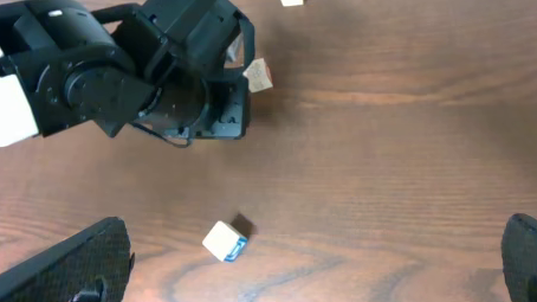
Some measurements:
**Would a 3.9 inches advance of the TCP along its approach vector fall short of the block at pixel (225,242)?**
Yep.

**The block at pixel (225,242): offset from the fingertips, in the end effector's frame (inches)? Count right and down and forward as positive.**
(-3.6, 9.1, 9.4)

